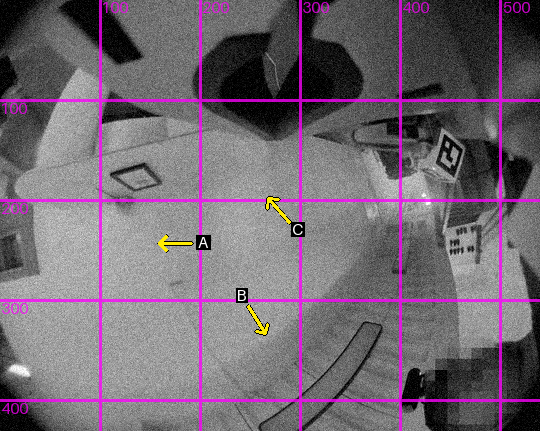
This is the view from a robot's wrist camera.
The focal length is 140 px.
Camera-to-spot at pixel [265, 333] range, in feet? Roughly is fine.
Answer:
3 feet.
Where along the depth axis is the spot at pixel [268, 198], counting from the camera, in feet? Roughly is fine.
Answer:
About 4 feet.
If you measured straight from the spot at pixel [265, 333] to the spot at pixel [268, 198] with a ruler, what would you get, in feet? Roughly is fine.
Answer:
Roughly 4 feet in a straight line.
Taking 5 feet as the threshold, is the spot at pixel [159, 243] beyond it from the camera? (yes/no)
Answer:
No
